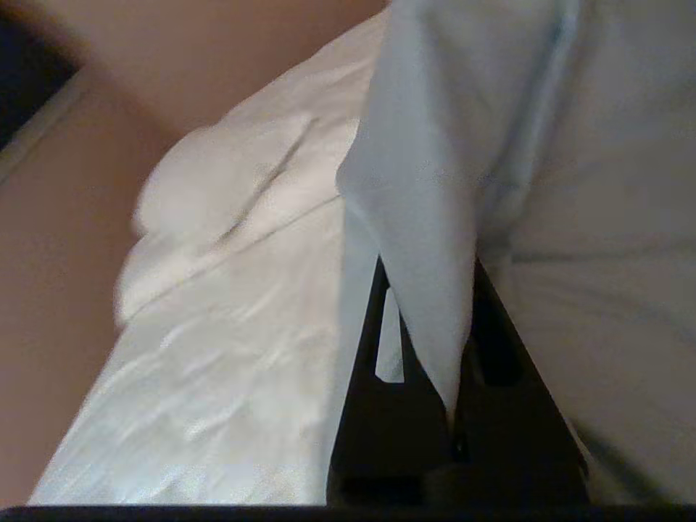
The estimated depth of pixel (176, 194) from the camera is 133 centimeters.
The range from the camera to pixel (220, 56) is 227 centimeters.
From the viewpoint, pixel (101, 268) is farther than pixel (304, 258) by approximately 124 centimeters.
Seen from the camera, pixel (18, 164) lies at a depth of 213 centimeters.
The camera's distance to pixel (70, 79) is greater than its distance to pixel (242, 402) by 148 centimeters.
